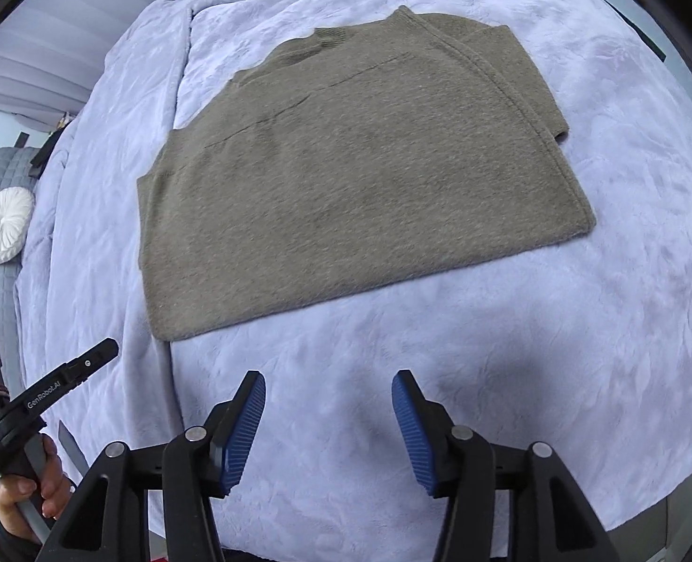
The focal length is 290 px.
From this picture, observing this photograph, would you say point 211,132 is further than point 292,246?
Yes

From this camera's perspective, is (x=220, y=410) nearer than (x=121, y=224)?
Yes

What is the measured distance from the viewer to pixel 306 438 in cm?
20.4

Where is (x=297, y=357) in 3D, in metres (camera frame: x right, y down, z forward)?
(-0.038, 0.060, 0.221)

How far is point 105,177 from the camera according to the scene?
37.9cm

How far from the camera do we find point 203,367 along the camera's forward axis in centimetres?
25.4

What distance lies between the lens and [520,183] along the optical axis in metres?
0.171

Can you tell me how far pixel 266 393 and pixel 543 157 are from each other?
0.951 ft

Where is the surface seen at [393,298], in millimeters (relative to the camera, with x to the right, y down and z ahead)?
(33, 12, 202)

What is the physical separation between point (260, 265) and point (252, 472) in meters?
0.190

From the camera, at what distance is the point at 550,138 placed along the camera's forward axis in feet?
0.530

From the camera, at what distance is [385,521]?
157mm

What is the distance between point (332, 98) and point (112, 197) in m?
0.404

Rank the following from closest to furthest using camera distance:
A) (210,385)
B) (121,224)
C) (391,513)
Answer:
(391,513) < (210,385) < (121,224)

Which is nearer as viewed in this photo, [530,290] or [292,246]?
[530,290]

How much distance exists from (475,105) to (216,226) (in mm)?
254

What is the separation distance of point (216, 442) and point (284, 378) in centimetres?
16.1

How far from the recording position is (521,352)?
6.17 inches

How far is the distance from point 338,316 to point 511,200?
0.152 meters

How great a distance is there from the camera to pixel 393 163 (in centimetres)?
20.5

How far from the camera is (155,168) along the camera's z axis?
0.319m

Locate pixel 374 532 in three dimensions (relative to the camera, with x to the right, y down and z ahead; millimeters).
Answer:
(25, 184, 155)

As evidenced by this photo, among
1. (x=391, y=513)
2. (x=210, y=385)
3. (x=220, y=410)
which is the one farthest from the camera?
(x=210, y=385)
